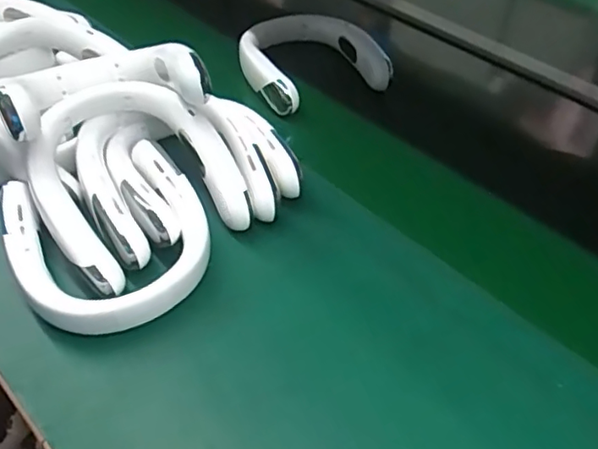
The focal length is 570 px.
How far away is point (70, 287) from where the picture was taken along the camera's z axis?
544 mm

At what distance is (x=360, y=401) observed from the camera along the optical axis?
1.604 ft

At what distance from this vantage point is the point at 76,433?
0.464m

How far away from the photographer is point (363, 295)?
555mm

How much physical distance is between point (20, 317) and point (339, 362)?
0.301m

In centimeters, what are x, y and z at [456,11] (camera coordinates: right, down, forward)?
(53.0, -71.7, 190.1)

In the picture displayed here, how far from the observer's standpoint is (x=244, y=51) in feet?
2.659

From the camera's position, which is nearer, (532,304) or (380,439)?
(380,439)

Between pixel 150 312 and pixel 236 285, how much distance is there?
8.8 cm

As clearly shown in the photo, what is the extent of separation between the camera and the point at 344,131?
759mm

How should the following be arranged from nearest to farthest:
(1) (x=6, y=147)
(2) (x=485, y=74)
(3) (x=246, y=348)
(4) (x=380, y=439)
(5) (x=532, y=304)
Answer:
(4) (x=380, y=439)
(3) (x=246, y=348)
(1) (x=6, y=147)
(5) (x=532, y=304)
(2) (x=485, y=74)

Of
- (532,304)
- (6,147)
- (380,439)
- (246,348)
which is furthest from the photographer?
(532,304)

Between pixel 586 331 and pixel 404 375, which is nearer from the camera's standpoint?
pixel 404 375

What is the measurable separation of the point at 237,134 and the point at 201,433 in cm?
32.1

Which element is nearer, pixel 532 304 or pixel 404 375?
pixel 404 375

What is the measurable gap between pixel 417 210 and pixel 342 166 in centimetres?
11.8

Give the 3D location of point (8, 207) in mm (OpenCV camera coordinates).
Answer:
(-287, -17, 563)

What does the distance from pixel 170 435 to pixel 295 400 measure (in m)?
0.106

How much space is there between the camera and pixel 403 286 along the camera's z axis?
0.561m

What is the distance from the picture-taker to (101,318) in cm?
50.2

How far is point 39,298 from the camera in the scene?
504 millimetres

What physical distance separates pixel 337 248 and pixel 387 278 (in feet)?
0.207

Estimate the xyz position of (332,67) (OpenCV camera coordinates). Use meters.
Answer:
(0.053, -0.244, 0.878)
